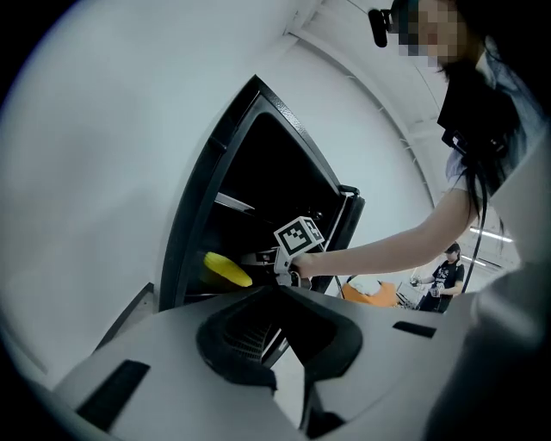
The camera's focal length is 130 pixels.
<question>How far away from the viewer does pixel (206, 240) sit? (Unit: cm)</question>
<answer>Roughly 39.8 cm.</answer>
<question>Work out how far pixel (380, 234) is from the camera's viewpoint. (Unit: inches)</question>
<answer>The depth is 53.4 in.</answer>
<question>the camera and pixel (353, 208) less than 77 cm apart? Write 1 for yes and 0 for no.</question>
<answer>1</answer>
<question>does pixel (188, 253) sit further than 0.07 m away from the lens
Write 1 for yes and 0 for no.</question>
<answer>1</answer>
